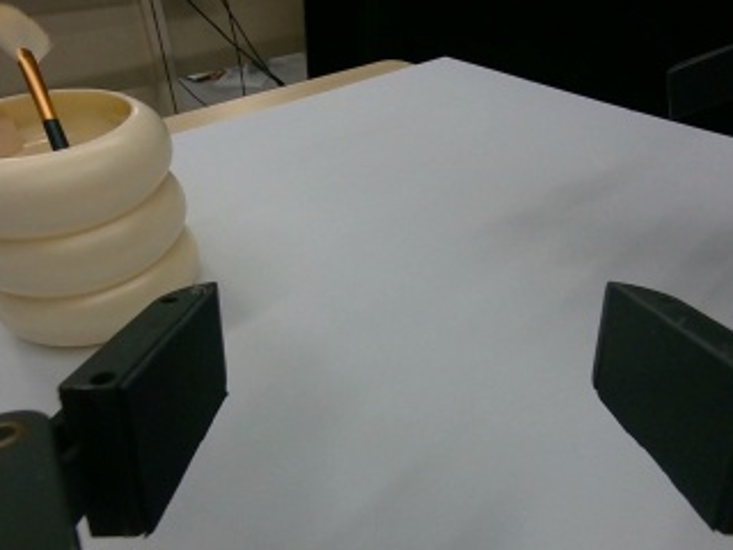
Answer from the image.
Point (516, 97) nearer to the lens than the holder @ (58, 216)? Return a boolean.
False
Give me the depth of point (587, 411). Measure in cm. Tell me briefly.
It's 22.1 cm away.
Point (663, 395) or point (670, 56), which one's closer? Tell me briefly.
Point (663, 395) sits closer.
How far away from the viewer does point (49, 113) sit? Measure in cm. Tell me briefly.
About 24.1 cm.
